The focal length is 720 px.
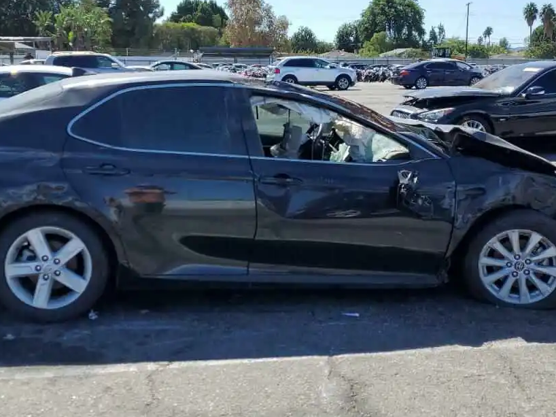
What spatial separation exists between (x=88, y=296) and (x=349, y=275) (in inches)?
67.3

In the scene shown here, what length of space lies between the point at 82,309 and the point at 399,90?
33.9m

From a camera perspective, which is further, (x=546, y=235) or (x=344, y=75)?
(x=344, y=75)

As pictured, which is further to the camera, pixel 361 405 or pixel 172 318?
pixel 172 318

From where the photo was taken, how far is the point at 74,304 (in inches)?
178

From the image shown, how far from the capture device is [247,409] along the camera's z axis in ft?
11.7

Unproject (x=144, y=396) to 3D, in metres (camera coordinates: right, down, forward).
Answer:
(-0.68, 0.96, 3.66)

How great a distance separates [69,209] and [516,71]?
34.3 ft

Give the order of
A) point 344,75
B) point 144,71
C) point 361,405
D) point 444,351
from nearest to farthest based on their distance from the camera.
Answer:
point 361,405 < point 444,351 < point 144,71 < point 344,75

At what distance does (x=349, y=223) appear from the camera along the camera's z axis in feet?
15.7

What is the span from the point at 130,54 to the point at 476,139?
6635 cm

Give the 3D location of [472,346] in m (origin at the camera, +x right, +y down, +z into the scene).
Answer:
(1.17, 0.83, 4.44)

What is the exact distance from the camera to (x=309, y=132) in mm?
5234

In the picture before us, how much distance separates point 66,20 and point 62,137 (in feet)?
215

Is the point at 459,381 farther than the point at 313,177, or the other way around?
the point at 313,177

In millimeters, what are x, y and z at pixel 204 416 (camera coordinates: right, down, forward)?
(-355, 1009, 3498)

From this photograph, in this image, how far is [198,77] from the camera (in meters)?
4.91

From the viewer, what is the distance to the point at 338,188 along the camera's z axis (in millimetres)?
4761

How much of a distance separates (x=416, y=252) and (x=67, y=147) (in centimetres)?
239

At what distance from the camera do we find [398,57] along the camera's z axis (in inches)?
3090

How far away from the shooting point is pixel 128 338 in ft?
14.3

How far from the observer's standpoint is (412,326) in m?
4.71

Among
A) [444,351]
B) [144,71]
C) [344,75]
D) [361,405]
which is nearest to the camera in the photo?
[361,405]
